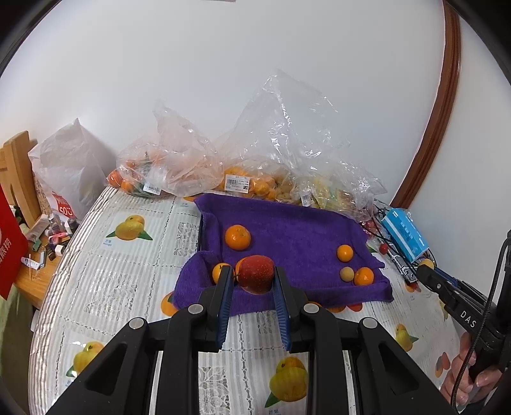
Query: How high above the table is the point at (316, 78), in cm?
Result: Roughly 30.9 cm
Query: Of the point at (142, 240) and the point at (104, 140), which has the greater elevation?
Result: The point at (104, 140)
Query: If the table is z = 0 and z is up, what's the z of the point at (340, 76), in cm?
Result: Roughly 34.5 cm
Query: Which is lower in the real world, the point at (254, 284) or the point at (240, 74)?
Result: The point at (254, 284)
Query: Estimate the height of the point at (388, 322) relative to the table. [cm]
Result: Roughly 0.0 cm
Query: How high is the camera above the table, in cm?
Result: Roughly 25.0 cm
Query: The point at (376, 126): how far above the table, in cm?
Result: Roughly 25.5 cm
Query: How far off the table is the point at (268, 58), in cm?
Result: Roughly 32.1 cm
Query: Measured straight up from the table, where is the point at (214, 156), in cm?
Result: Roughly 11.7 cm
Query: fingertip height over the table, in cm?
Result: Roughly 14.1 cm
